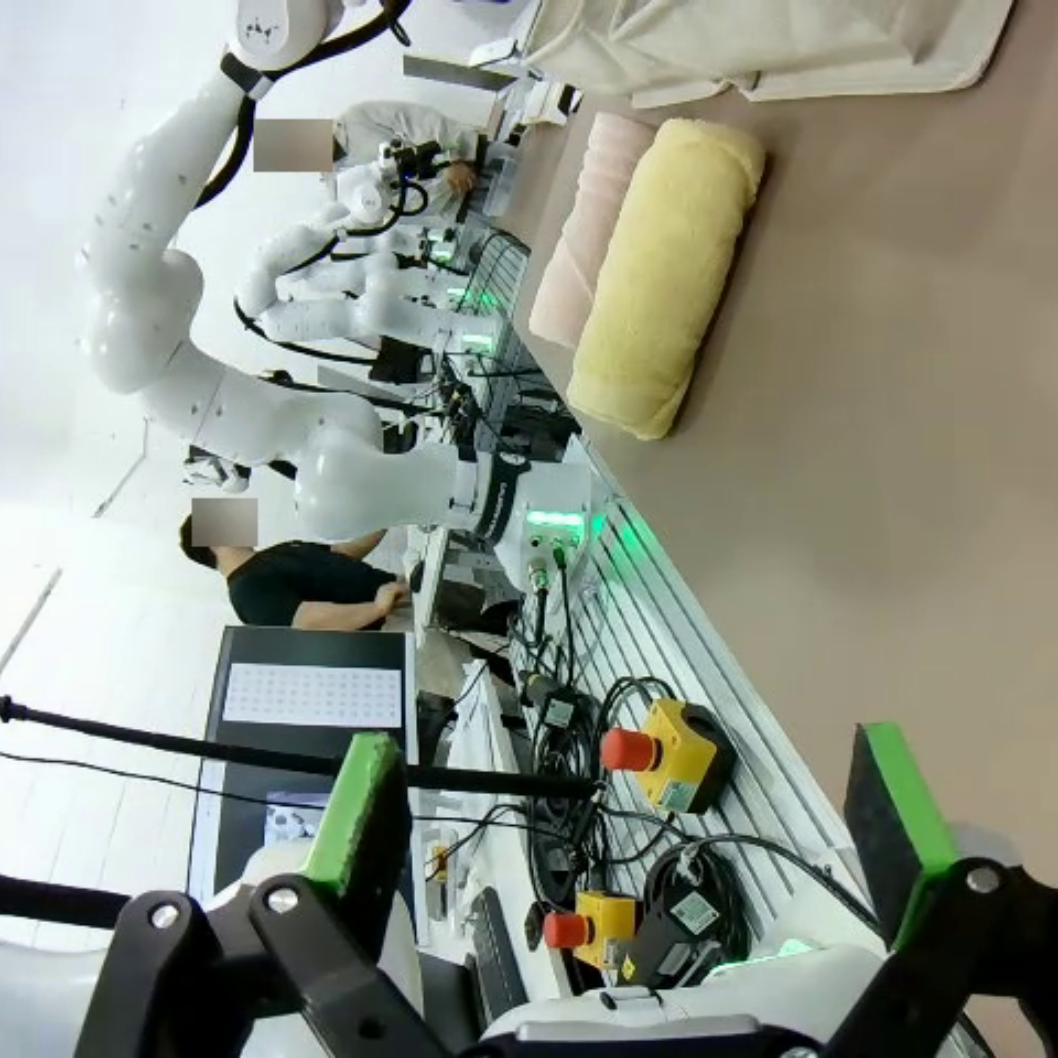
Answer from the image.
Q: How much jaw opening does the yellow towel at <671, 274> require?
A: 8.1 centimetres.
